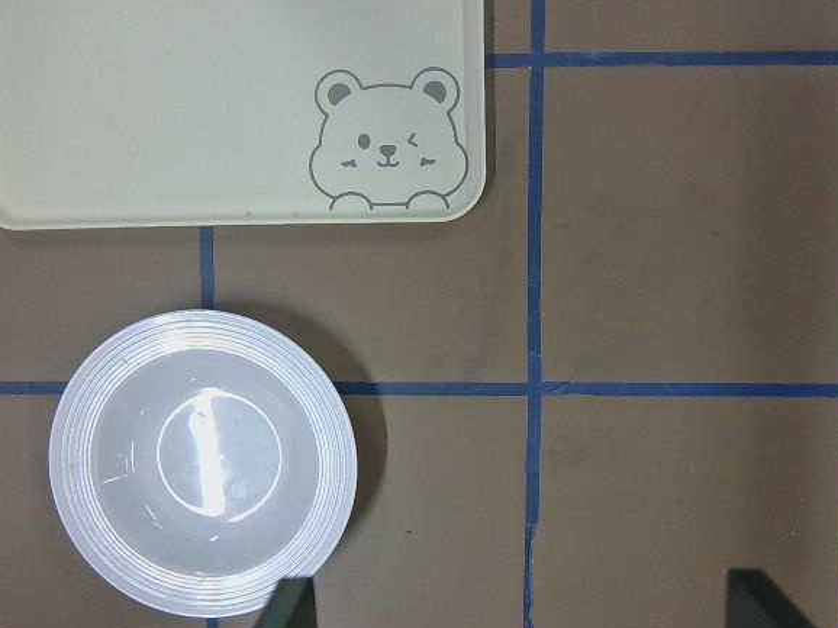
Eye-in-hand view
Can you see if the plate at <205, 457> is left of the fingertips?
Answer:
yep
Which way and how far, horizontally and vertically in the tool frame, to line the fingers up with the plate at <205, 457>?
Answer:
210 millimeters left, 65 millimeters down
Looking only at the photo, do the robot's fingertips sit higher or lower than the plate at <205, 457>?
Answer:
lower
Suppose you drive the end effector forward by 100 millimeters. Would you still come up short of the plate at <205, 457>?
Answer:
yep
